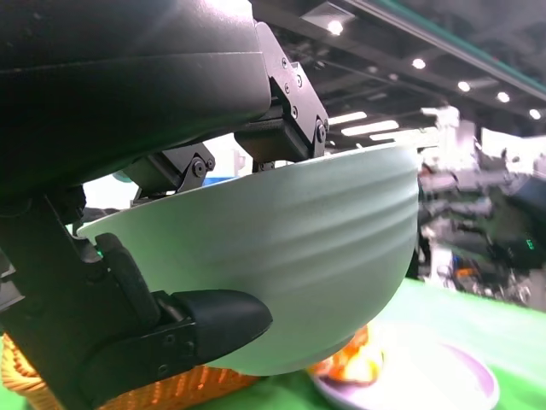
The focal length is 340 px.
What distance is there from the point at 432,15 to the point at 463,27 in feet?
1.453

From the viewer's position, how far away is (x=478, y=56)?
4.061 meters

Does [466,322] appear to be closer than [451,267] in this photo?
Yes

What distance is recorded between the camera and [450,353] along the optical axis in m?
0.432

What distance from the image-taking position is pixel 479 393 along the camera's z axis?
0.328 meters

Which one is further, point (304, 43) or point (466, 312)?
point (304, 43)

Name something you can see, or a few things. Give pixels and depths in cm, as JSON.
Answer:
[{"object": "bread", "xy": [354, 363], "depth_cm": 38.9}]

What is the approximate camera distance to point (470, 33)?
3772 millimetres

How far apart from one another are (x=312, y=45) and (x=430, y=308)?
4.012 metres

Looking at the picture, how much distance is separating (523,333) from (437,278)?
2.317m

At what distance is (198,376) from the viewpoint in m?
0.318

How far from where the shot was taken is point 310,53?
13.705 ft

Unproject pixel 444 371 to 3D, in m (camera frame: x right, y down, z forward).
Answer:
(0.199, 0.199, 0.398)

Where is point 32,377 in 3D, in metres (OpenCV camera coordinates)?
(-0.176, 0.122, 0.236)

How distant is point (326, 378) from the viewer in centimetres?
37.6

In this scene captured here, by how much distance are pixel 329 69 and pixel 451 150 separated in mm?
2574

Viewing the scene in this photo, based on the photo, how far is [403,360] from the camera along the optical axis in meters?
0.428

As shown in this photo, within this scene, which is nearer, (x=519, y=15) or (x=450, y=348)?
(x=450, y=348)
